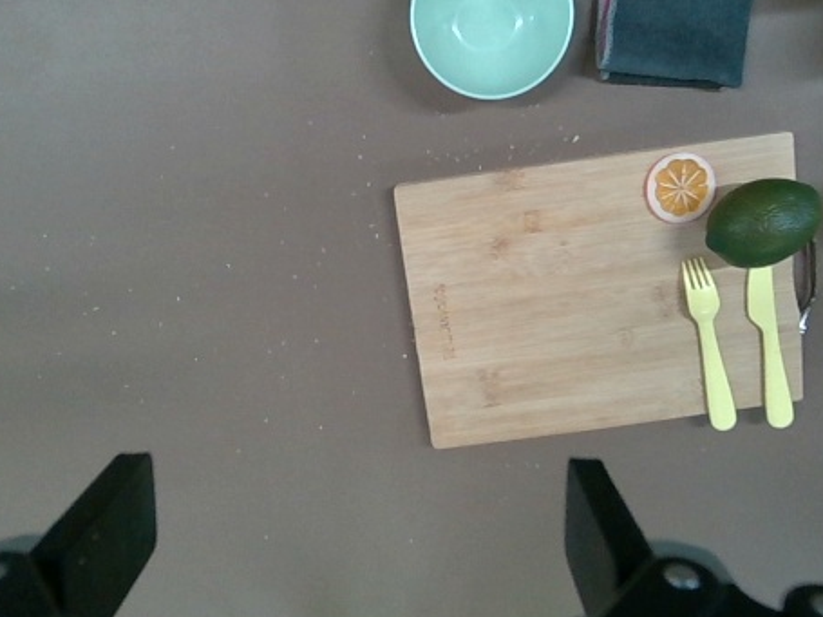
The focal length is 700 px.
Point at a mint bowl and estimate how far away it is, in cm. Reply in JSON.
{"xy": [491, 9], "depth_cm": 54.7}
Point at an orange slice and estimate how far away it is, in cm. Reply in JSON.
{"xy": [681, 181], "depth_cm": 56.7}
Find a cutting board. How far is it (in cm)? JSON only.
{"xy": [550, 324], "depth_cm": 59.4}
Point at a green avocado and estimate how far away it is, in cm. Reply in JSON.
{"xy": [764, 221], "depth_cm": 51.8}
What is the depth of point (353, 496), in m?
0.642
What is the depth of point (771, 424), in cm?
60.3
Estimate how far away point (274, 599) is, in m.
0.665
